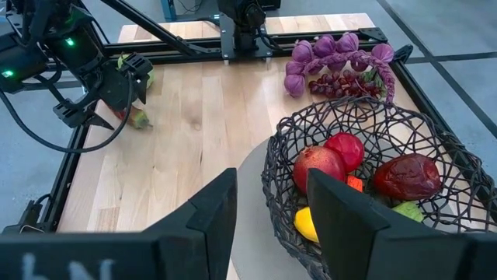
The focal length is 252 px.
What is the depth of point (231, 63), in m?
0.643
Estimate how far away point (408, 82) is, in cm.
59.6
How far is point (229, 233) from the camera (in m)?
0.091
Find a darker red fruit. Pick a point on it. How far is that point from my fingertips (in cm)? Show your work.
Where the fingertips would meet: pixel (271, 181), depth: about 10.9 cm
Darker red fruit: pixel (410, 176), depth: about 36.8 cm
Forward = object depth - fingertip depth = 36.8 - 10.9 = 25.9 cm
Right of the fingertips: about 23.1 cm
Down from the fingertips: about 3.8 cm
Distance = sqrt(forward^2 + right^2 + down^2) = sqrt(25.9^2 + 23.1^2 + 3.8^2) = 34.9 cm
